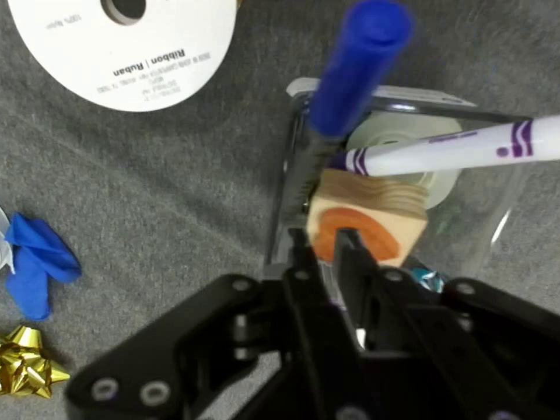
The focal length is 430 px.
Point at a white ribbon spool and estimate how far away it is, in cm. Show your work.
Location: (162, 65)
Endpoints: (32, 56), (224, 56)
Span in the image = 224 - 32 = 192 px
Real span: about 9.1 cm
Depth = focal length * real span / span in the image = 430 * 9.1 / 192 = 20.4 cm
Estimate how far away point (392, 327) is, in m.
0.117
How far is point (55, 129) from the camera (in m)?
0.244
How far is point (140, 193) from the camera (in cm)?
26.6
